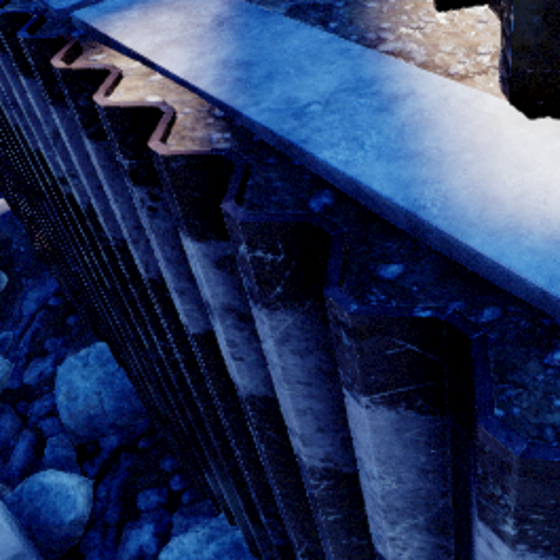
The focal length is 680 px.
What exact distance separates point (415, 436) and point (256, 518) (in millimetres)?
3854

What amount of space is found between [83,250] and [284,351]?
12.8 feet

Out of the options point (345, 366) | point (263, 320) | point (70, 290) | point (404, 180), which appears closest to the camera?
point (345, 366)

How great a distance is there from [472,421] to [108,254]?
354 centimetres

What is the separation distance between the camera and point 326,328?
2099 millimetres

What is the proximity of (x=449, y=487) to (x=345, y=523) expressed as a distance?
1114 millimetres

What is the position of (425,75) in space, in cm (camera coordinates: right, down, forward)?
(52, -72, 229)

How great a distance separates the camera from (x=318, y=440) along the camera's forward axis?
2542mm

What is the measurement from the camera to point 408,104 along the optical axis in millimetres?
2164

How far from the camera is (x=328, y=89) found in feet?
7.66

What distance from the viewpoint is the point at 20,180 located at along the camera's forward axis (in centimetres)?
778

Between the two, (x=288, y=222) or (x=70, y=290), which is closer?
(x=288, y=222)

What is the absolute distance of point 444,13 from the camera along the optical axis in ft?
8.97

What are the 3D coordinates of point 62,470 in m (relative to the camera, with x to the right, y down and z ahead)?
(-2.72, 2.41, 9.08)

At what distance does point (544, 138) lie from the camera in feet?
6.18

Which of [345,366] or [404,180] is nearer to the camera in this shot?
[345,366]

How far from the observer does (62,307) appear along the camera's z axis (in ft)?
37.5

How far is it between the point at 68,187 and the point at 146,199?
2.18 metres

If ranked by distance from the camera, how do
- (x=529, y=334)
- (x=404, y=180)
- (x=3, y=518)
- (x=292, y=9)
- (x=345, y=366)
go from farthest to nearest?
(x=3, y=518) > (x=292, y=9) > (x=404, y=180) > (x=345, y=366) > (x=529, y=334)

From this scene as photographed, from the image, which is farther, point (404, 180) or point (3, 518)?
point (3, 518)

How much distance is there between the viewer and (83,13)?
3.35m

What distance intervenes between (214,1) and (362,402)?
7.35ft

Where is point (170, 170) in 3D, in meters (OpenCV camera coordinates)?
(-0.35, -0.37, 2.26)
